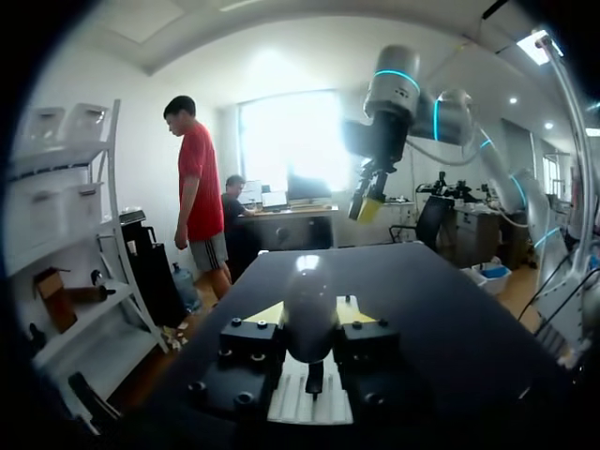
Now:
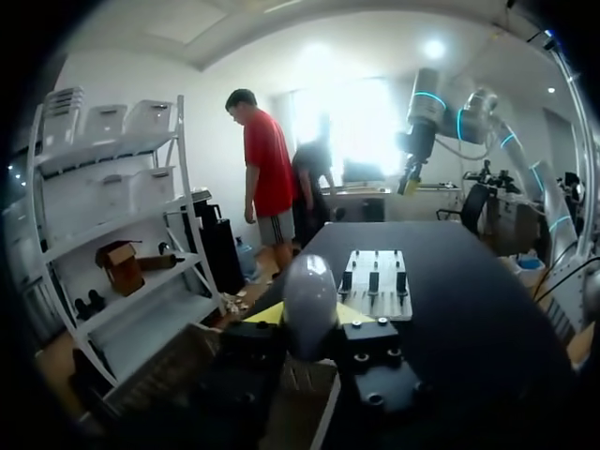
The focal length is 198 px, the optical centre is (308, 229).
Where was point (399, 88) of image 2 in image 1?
[352, 101]
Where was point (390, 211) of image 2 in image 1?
[338, 230]
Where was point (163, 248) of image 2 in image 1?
[96, 277]
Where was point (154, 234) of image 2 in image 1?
[87, 260]
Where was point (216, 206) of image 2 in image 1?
[150, 229]
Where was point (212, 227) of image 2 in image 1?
[146, 252]
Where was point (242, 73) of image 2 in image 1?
[189, 79]
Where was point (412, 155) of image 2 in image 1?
[370, 160]
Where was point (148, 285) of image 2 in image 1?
[83, 320]
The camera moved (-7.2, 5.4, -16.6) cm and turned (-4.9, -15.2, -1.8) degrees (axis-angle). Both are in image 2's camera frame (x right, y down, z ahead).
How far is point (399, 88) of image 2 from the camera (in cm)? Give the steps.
In image 1: (352, 101)
Lens distortion: too large to triangulate
Estimated depth ≈ 223.9 cm
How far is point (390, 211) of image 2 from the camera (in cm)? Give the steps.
In image 1: (338, 230)
Lens distortion: small
With the camera's turn undone = (338, 230) rotated by (4.9, 15.2, 1.8) degrees = (396, 214)
Parallax in x = 396 - 390 = 6 px, too small to triangulate
Estimated depth ≈ 261.7 cm
